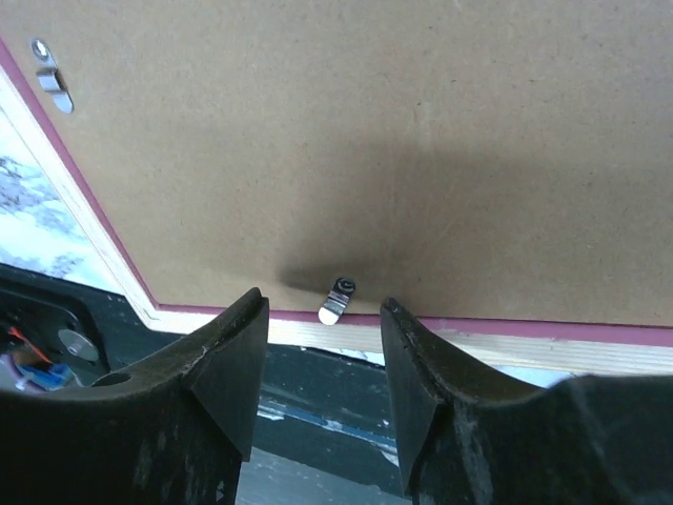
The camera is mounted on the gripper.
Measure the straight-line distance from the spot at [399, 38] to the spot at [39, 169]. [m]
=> The distance is about 0.181 m.
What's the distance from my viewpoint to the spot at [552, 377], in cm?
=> Roughly 16.1 cm.
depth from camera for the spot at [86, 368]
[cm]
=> Its depth is about 30.0 cm.
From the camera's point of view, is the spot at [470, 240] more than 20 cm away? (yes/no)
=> No.
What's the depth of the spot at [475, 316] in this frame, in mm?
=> It's 150 mm away.
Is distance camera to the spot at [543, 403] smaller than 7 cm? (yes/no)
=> Yes.
